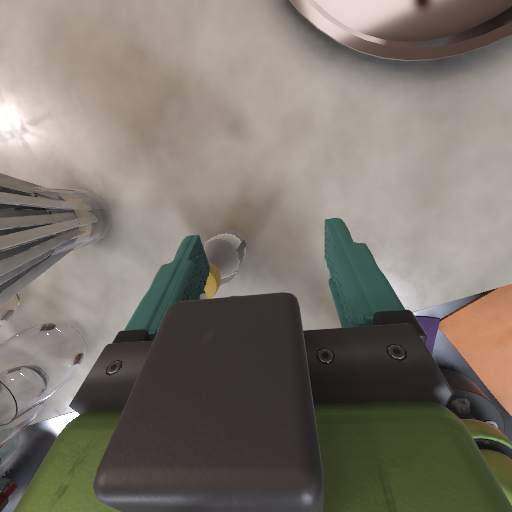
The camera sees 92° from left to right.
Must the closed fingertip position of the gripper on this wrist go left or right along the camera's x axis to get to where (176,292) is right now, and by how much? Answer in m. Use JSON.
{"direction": "left", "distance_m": 0.041}

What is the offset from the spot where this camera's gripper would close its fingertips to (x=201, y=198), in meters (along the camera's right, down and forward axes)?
(-0.076, -0.069, 0.165)

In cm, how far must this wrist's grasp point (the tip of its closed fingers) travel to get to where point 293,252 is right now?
18.0

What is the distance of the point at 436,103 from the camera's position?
0.892ft

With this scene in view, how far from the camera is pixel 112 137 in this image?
31.3 cm

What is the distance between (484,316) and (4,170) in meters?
0.72

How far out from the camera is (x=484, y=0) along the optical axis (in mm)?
243

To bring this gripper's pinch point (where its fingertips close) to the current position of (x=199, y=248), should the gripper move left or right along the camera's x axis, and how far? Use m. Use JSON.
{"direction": "left", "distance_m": 0.039}

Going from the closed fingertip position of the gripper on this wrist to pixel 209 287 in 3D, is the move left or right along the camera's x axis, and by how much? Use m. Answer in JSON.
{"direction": "left", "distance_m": 0.042}

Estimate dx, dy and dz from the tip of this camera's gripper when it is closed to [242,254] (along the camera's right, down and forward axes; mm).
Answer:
(-20, 5, 124)

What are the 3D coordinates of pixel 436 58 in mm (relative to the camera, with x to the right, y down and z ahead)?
(180, -197, 244)

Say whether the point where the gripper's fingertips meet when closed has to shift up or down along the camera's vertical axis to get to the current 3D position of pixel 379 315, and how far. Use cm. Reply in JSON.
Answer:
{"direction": "down", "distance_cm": 2.7}

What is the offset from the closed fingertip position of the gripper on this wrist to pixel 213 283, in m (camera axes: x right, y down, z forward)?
(-0.039, 0.029, 0.040)

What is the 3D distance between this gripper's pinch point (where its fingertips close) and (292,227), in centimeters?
17.3

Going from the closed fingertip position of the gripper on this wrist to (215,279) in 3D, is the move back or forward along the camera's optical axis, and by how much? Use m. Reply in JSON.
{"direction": "forward", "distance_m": 0.039}

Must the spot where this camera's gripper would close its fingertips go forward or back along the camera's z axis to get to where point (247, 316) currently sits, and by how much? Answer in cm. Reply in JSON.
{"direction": "back", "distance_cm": 10.7}

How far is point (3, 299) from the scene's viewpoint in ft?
0.68

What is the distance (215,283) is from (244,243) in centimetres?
11.8

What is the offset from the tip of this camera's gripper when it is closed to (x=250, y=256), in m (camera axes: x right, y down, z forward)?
(-0.012, 0.007, 0.181)
